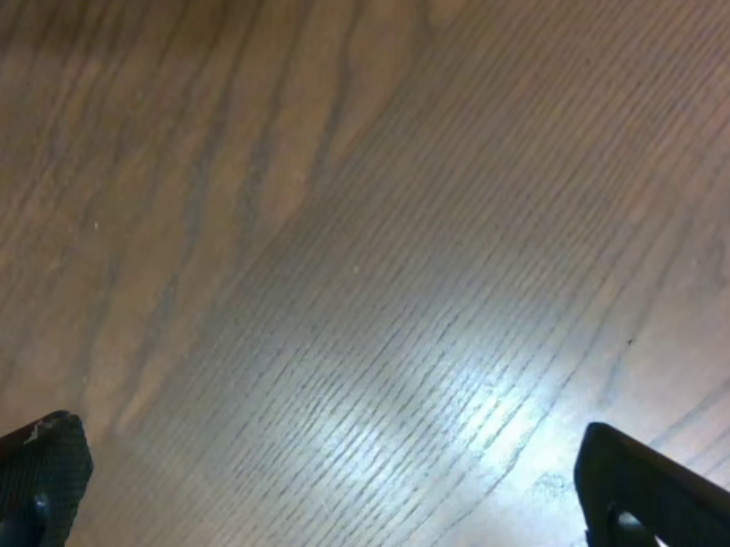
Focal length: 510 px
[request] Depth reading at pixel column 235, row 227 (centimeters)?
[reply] approx. 21.1 cm
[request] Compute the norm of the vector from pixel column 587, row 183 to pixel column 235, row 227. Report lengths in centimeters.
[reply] approx. 15.2 cm
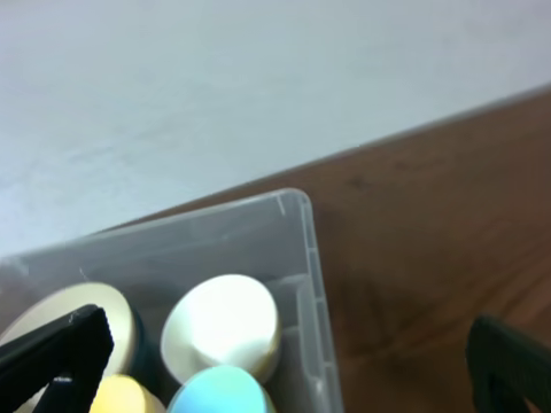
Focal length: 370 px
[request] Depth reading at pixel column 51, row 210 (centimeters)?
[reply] approx. 61.8 cm
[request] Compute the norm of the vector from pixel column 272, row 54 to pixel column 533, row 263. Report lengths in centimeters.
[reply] approx. 40.2 cm
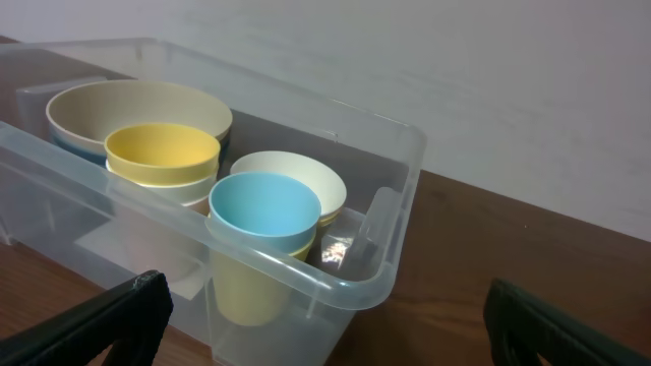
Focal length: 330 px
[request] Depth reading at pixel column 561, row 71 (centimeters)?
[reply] approx. 48.4 cm
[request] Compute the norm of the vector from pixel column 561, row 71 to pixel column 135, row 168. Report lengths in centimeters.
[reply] approx. 56.9 cm
